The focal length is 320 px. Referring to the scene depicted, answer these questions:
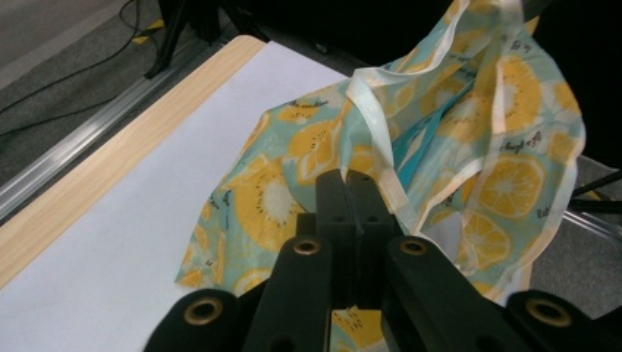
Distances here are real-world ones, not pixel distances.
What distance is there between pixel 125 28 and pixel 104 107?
48.4cm

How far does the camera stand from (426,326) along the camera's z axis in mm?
53

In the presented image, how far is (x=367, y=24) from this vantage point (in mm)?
1259

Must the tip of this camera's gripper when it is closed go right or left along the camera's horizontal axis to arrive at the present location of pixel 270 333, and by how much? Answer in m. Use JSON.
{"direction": "left", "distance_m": 0.017}

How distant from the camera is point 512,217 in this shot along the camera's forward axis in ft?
0.507

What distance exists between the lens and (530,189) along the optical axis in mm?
144

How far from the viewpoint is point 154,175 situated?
40.8 cm

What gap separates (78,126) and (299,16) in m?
0.989

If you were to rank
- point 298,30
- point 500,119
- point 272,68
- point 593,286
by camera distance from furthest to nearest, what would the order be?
1. point 298,30
2. point 593,286
3. point 272,68
4. point 500,119

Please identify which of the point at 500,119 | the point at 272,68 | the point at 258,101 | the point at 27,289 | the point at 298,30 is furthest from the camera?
the point at 298,30

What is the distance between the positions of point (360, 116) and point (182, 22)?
54.87 inches

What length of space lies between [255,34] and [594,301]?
65.46 inches

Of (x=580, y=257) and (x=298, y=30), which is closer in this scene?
(x=580, y=257)

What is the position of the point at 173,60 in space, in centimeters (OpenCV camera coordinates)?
(-58.7, -49.4, 135.9)

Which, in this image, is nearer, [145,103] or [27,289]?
[27,289]

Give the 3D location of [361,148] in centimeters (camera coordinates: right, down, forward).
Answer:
(2.1, -1.1, 12.8)

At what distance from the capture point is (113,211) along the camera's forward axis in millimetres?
377

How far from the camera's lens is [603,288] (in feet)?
3.679

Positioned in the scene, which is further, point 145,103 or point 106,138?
point 145,103

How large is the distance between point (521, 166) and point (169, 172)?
1.270 ft

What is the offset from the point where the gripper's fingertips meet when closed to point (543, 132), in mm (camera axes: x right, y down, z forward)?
(93, -26, 27)

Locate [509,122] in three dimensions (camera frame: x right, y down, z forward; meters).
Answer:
(0.092, -0.024, 0.146)

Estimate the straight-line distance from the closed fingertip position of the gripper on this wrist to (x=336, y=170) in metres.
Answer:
0.016

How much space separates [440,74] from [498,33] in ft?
0.099

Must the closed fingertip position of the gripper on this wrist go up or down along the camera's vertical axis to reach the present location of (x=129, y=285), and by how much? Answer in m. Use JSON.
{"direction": "down", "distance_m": 0.112}

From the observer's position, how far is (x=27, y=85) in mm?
1207

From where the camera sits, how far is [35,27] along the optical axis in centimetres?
134.9
